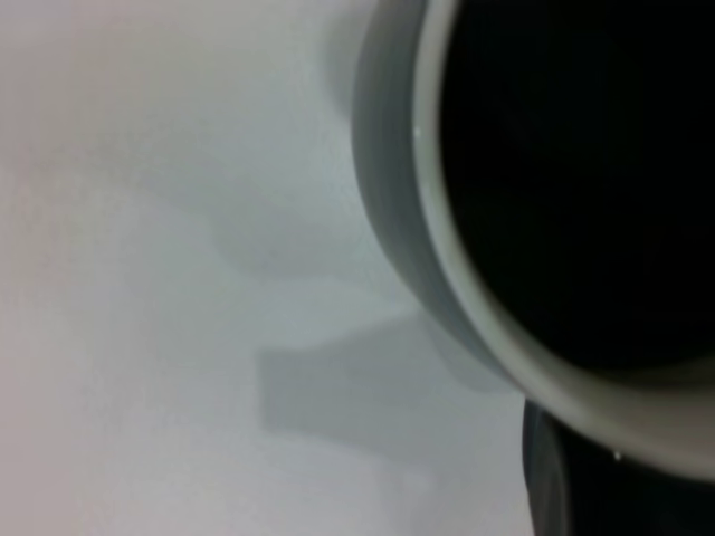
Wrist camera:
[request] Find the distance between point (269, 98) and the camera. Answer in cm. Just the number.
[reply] 17.1
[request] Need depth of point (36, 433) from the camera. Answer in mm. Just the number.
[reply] 194
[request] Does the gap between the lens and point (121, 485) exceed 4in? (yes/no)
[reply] yes
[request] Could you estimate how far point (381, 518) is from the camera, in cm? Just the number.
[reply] 19.3
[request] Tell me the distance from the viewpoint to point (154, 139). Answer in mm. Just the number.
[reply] 177
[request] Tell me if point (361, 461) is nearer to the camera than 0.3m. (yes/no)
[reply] yes
